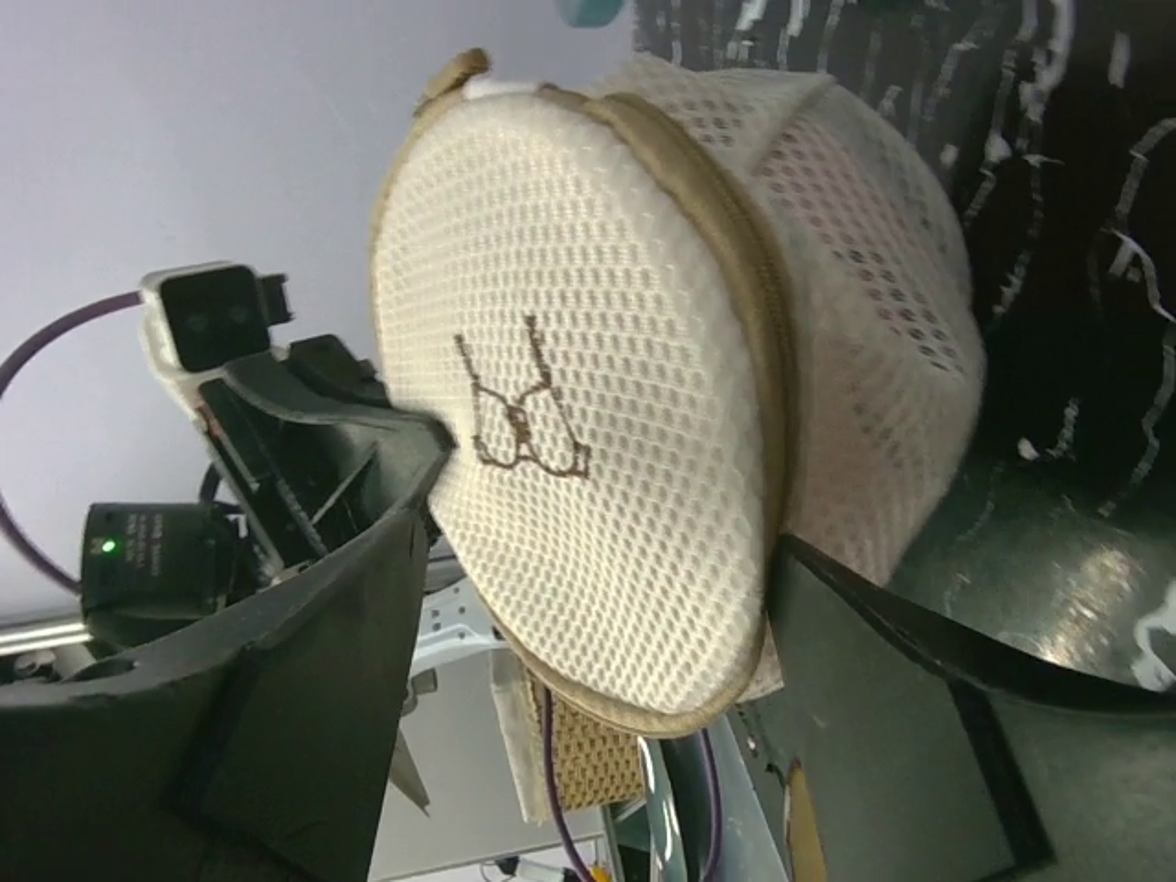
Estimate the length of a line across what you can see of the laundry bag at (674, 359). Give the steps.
True span ≈ 15.9 cm
Endpoints: (659, 736), (687, 71)
Span in pixels = √((687 − 659)² + (736 − 71)²) = 666 px
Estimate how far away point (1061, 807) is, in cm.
5.8
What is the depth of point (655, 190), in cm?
13.3
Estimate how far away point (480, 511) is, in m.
0.219
